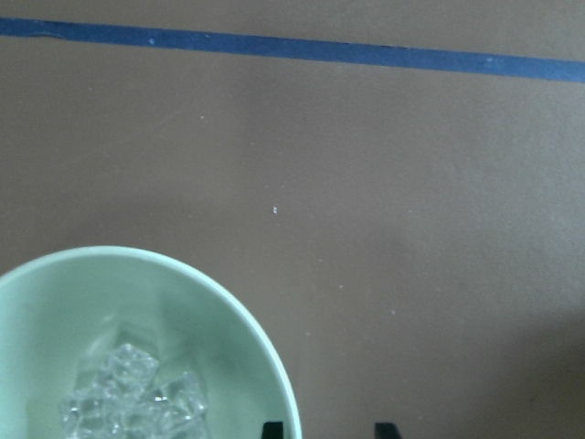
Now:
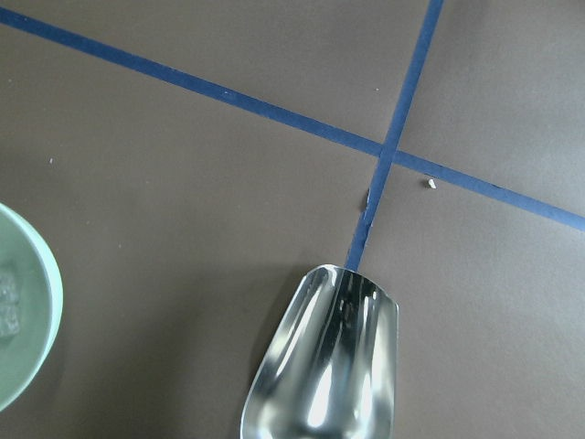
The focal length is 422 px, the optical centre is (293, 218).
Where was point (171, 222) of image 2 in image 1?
[458, 263]
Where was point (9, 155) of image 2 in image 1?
[219, 214]
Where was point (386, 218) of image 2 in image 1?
out of view
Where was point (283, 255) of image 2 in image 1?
out of view
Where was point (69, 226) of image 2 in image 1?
[316, 297]
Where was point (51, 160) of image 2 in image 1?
[275, 209]
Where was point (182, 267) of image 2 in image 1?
[491, 328]
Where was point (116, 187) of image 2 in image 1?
[369, 227]
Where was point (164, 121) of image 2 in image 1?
[412, 121]
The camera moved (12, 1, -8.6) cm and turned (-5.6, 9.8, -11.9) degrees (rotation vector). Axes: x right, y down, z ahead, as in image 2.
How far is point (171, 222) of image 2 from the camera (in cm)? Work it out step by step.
In image 1: (458, 263)
Lens distortion: small
Corrected for the turn = (458, 263) rotated by (5.6, -9.8, 11.9) degrees = (371, 245)
Parallax in x = 371 - 171 = 200 px
Pixels from centre = 371 - 293 = 78 px
Depth = (focal length * move right - pixels from centre * move ahead) / parallax = (422 * 12 - 78 * (-8.6)) / 200 = (5064 - (-670.8)) / 200 = 5734.8 / 200 = 28.7 cm
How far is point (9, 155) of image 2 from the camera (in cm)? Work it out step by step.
In image 1: (219, 214)
Lens distortion: small
Corrected for the turn = (219, 214) rotated by (5.6, -9.8, 11.9) degrees = (148, 148)
Parallax in x = 148 - 9 = 139 px
Pixels from centre = 148 - 293 = -145 px
Depth = (focal length * move right - pixels from centre * move ahead) / parallax = (422 * 12 - (-145) * (-8.6)) / 139 = (5064 - 1247) / 139 = 3817 / 139 = 27.5 cm
